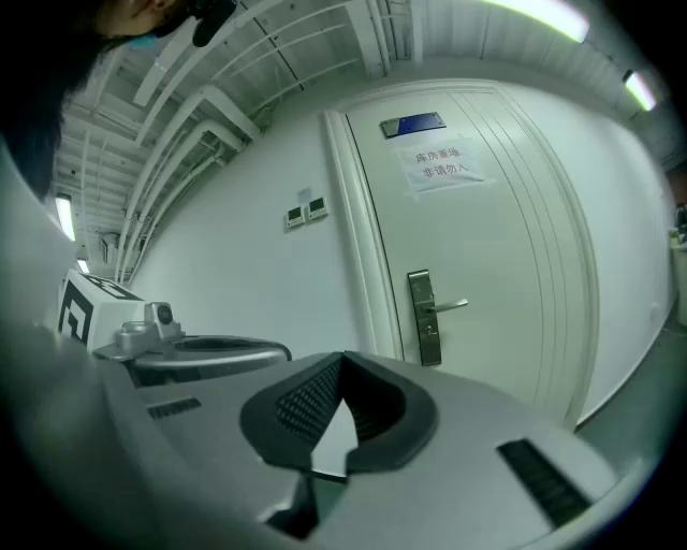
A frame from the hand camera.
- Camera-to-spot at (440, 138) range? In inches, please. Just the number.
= 19.5
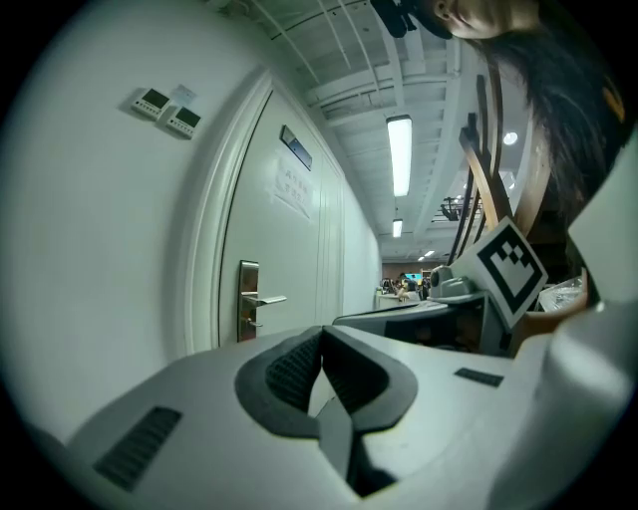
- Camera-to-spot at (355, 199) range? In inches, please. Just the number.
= 74.2
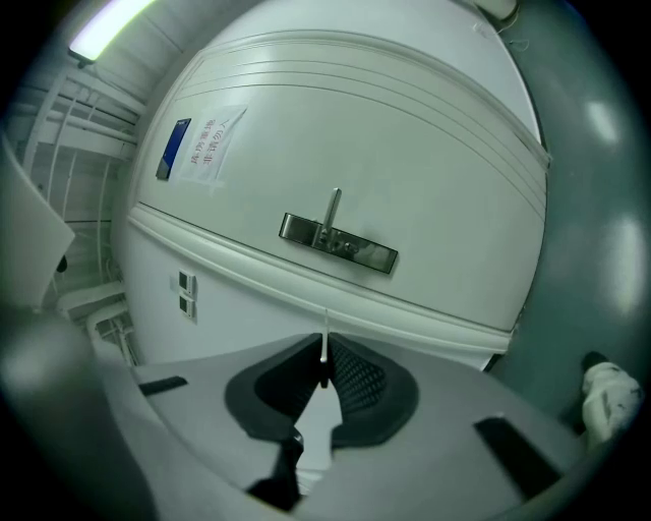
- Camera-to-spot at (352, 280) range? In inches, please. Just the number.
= 16.6
